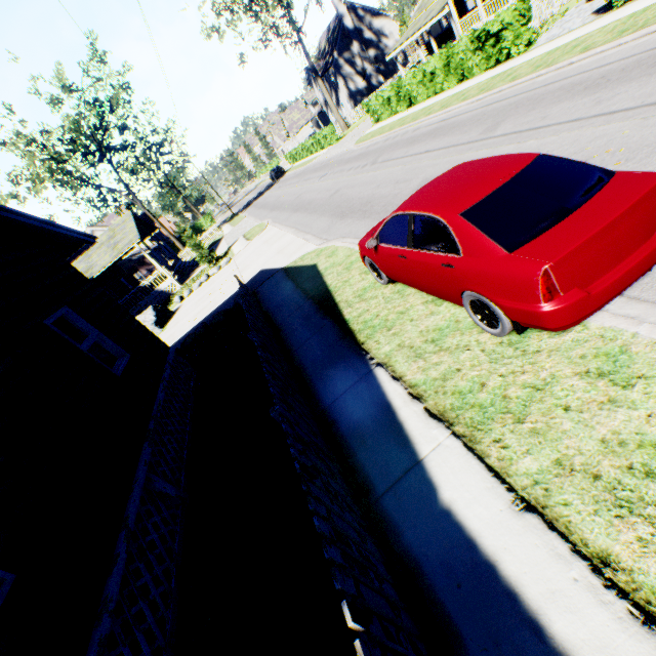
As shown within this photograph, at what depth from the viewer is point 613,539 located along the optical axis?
7.56 ft

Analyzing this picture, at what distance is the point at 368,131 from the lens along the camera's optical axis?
2653 cm

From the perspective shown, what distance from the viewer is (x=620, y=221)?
9.89 feet

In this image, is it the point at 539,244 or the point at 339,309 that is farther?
the point at 339,309

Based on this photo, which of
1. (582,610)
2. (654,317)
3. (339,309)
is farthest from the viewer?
(339,309)

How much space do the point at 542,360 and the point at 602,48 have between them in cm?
1138

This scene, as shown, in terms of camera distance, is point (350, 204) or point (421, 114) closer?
point (350, 204)

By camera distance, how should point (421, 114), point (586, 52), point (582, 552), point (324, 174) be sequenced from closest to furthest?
1. point (582, 552)
2. point (586, 52)
3. point (421, 114)
4. point (324, 174)

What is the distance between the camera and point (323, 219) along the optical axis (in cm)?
1445

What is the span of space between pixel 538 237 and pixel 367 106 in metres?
28.8

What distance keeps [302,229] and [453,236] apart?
40.8ft

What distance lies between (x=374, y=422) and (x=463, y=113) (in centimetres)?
1450

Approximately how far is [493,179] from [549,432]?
2.84 m

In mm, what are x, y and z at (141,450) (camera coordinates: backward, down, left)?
(-5617, 2098, 3186)

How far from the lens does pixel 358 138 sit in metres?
27.5

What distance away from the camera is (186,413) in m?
7.92

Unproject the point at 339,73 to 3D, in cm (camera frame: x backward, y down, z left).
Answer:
(-4450, -3456, -160)

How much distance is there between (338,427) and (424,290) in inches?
99.3

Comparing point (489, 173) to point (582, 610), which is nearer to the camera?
point (582, 610)

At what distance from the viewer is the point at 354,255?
9.03 m

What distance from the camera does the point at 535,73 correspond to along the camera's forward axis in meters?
11.2

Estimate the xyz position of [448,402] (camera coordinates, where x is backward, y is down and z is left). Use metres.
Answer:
(-3.90, 0.88, -1.43)

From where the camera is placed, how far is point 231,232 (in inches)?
1356
